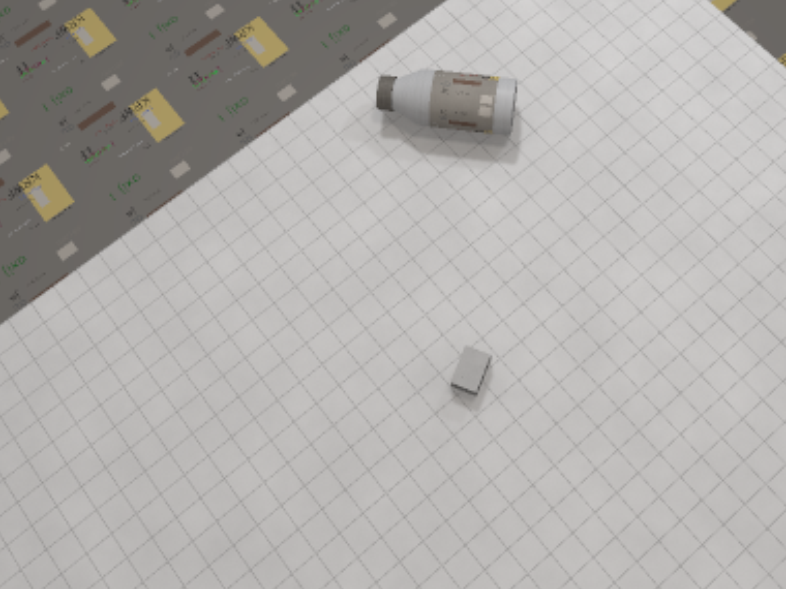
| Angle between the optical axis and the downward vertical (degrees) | 18 |
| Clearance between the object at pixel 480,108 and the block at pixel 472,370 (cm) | 18.4 |
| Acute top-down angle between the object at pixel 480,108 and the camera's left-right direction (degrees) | 10 |
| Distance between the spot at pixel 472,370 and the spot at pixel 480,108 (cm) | 21.6 |
